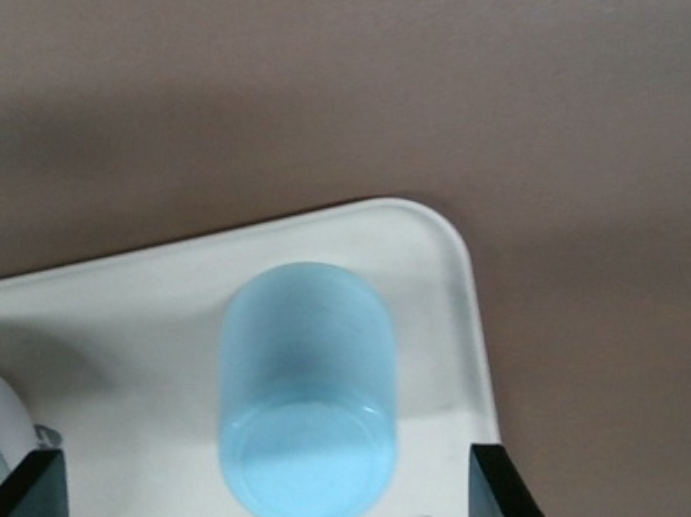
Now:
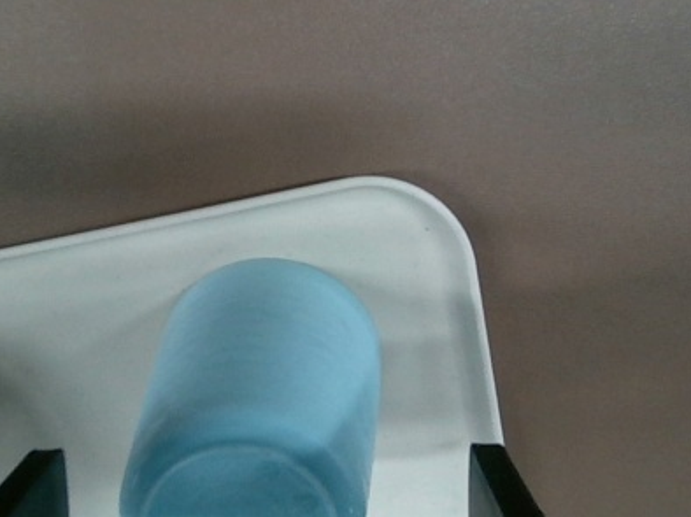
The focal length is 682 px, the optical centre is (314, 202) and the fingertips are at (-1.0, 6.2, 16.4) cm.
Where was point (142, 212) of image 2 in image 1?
[200, 230]
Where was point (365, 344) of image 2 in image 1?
[385, 327]
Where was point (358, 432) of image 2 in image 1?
[390, 391]
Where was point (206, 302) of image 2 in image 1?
[261, 299]
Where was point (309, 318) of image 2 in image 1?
[344, 308]
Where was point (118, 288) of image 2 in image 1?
[184, 289]
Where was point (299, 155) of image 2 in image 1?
[326, 181]
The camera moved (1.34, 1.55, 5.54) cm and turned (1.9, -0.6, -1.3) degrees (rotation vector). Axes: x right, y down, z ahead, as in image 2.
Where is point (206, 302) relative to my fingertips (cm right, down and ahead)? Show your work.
Same point in image 1: (261, 299)
Lens distortion: small
Corrected for the turn = (261, 299) rotated by (-1.9, 0.6, 1.3) degrees = (265, 321)
Parallax in x = 265 - 206 = 59 px
Pixels from centre = 265 - 314 = -49 px
Depth = (focal length × move right - pixels from centre × move ahead) / parallax = (682 × 1.34 - (-49) × 5.54) / 59 = (913.88 - (-271.46)) / 59 = 1185.34 / 59 = 20.1 cm
Right of the camera = (x - centre x) × depth / focal length = (206 - 314) × 20.1 / 682 = -3.2 cm
Down from the camera = (y - centre y) × depth / focal length = (302 - 202) × 20.1 / 682 = 2.9 cm
From the fingertips = (right, down, depth) - fingertips = (-3.2, 2.9, 20.1) - (-1.0, 6.2, 16.4) = (-2.2, -3.3, 3.7) cm
Would the fingertips close on that exact spot? no
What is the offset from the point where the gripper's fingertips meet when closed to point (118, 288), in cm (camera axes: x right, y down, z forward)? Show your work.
Same point in image 1: (184, 289)
Lens distortion: small
Corrected for the turn = (184, 289) rotated by (-1.9, 0.6, 1.3) degrees = (189, 309)
Parallax in x = 189 - 118 = 71 px
Pixels from centre = 189 - 314 = -125 px
Depth = (focal length × move right - pixels from centre × move ahead) / parallax = (682 × 1.34 - (-125) × 5.54) / 71 = (913.88 - (-692.5)) / 71 = 1606.38 / 71 = 22.6 cm
Right of the camera = (x - centre x) × depth / focal length = (118 - 314) × 22.6 / 682 = -6.5 cm
Down from the camera = (y - centre y) × depth / focal length = (288 - 202) × 22.6 / 682 = 2.8 cm
From the fingertips = (right, down, depth) - fingertips = (-6.5, 2.8, 22.6) - (-1.0, 6.2, 16.4) = (-5.5, -3.4, 6.2) cm
Would the fingertips close on that exact spot? no
